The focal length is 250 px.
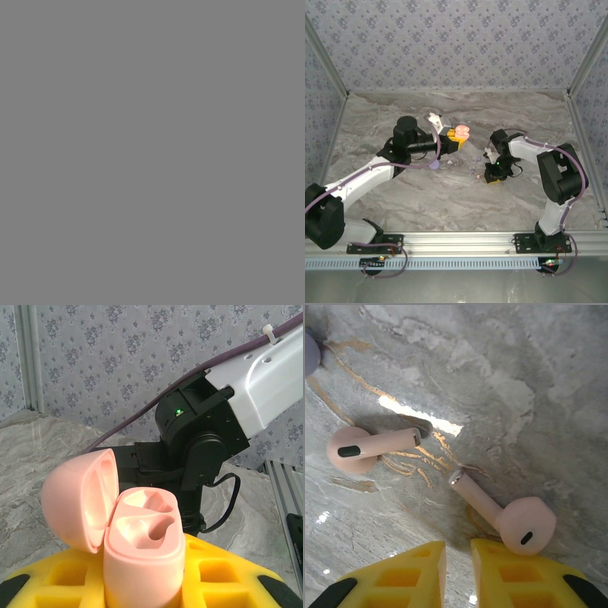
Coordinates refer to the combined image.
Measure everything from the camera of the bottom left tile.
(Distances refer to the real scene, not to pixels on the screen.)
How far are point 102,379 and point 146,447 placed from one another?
55.2cm

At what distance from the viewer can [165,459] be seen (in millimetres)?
201

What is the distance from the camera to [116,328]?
24.44 inches

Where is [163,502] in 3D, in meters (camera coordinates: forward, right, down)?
(0.080, 0.004, 0.015)

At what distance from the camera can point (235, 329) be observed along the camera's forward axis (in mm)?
563

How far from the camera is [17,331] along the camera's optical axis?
0.651m

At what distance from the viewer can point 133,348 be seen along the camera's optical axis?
2.089 ft

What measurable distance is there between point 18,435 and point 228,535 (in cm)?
53.4

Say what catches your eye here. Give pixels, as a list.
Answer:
- pink charging case (142, 545)

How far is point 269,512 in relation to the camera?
1.743 ft

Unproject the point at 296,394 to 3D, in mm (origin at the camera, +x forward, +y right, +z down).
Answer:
(190, 107, -46)

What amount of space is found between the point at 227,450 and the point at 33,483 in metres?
0.404

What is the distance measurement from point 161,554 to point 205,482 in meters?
0.160

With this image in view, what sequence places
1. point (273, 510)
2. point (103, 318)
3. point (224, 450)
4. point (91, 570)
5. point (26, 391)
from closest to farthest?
point (91, 570)
point (224, 450)
point (273, 510)
point (103, 318)
point (26, 391)

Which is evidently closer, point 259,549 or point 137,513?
point 137,513

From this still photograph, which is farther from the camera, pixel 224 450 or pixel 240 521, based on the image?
pixel 240 521

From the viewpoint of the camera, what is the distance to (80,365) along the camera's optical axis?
2.276 feet

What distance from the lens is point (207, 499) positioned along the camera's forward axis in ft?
1.738
